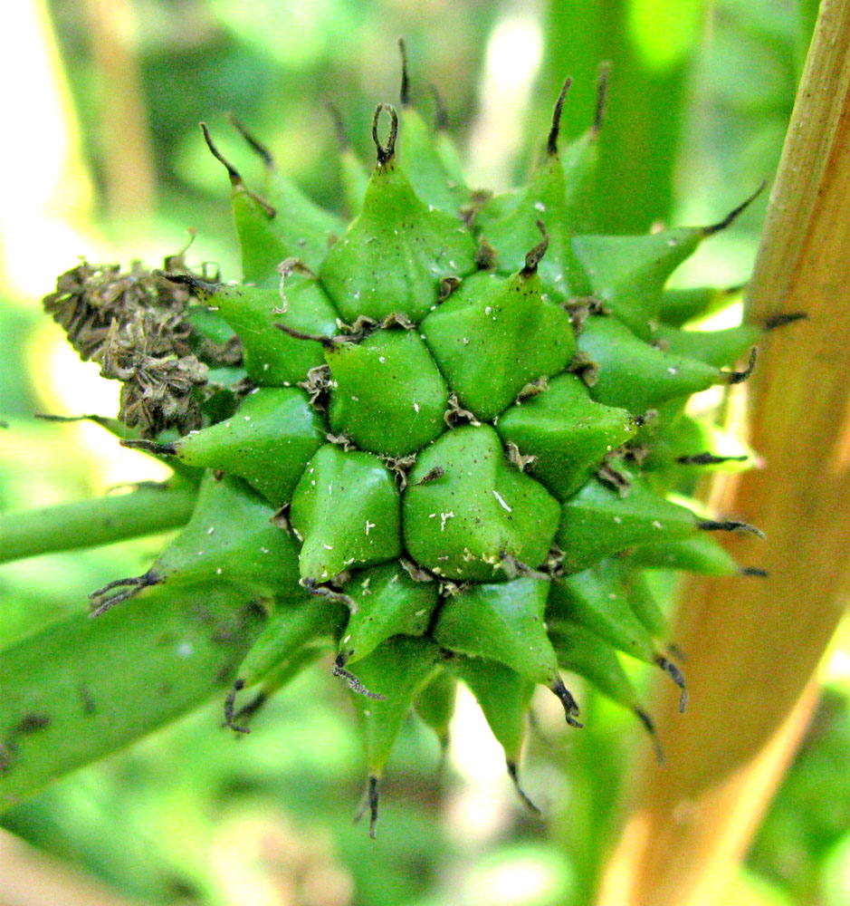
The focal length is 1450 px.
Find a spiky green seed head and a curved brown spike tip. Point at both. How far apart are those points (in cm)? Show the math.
Spiky green seed head: pixel (425, 431), depth: about 5.5 cm
Curved brown spike tip: pixel (557, 119), depth: about 5.7 cm
Difference across the image: about 1.3 cm
Depth difference = 5.7 - 5.5 = 0.2 cm
Distance = sqrt(difference across the image^2 + depth difference^2) = sqrt(1.3^2 + 0.2^2) = 1.3 cm
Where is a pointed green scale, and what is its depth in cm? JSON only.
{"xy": [394, 247], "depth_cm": 5.6}
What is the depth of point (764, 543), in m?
0.061
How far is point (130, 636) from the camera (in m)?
0.062
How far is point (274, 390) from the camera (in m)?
0.057
